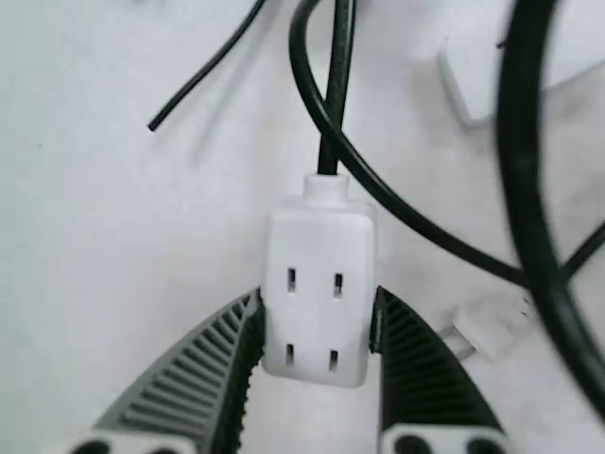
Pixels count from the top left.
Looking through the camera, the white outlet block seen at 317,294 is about 121 millimeters away.
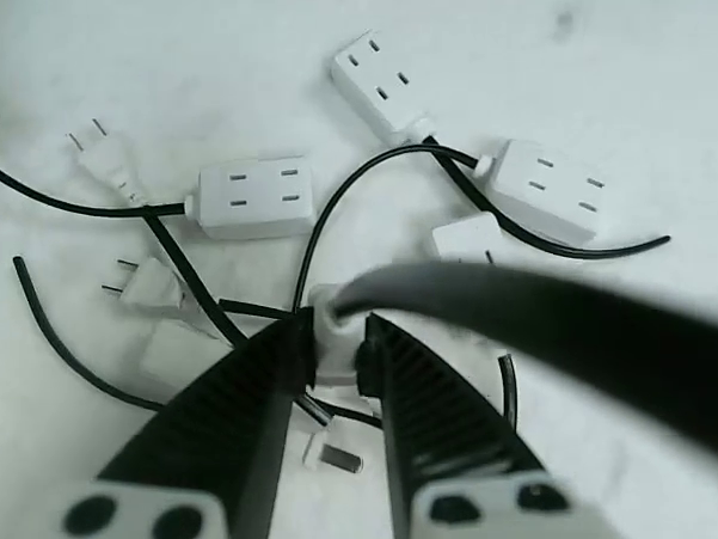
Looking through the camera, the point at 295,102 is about 268 millimeters away.
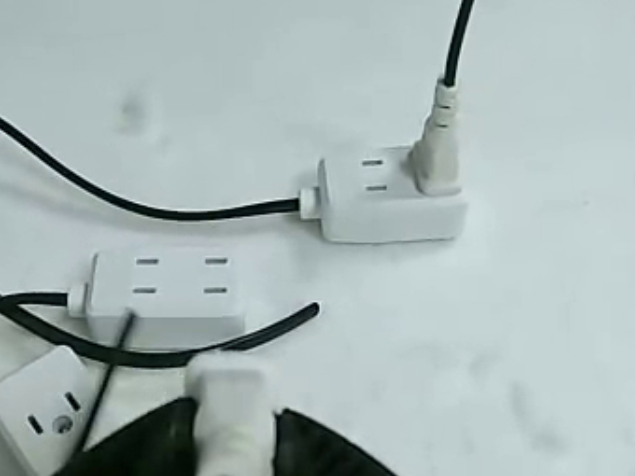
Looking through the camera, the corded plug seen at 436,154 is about 278 millimeters away.
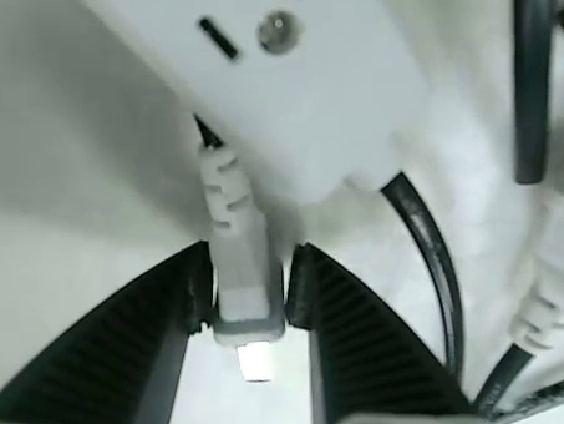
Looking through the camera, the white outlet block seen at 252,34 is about 71 millimeters away.
